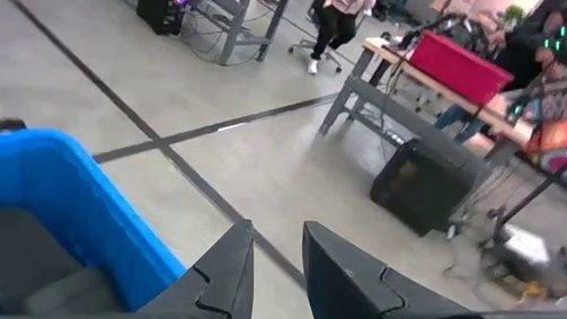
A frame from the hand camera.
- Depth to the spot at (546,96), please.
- About 2.69 m.
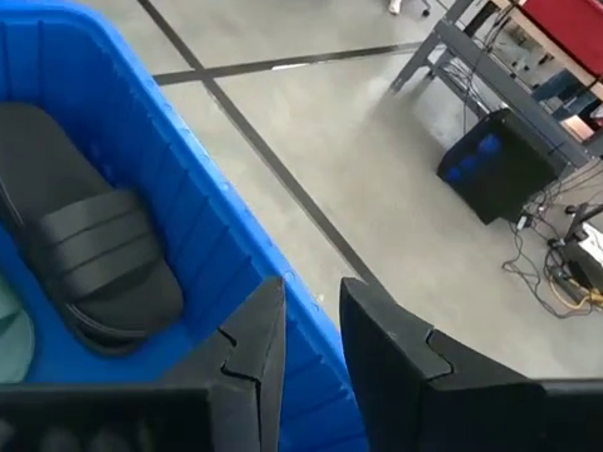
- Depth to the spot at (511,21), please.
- About 2.40 m.
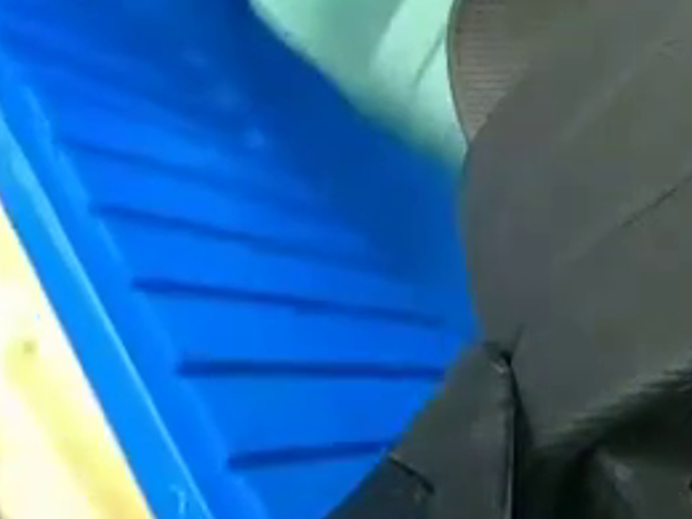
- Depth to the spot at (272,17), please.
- About 0.45 m.
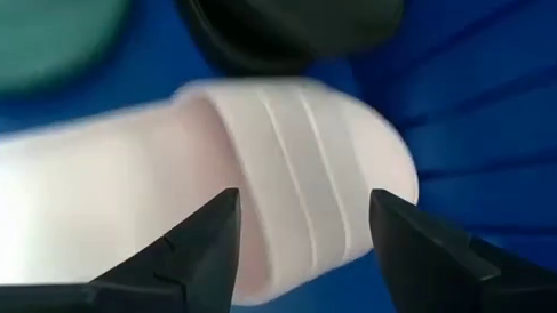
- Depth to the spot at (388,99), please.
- About 0.24 m.
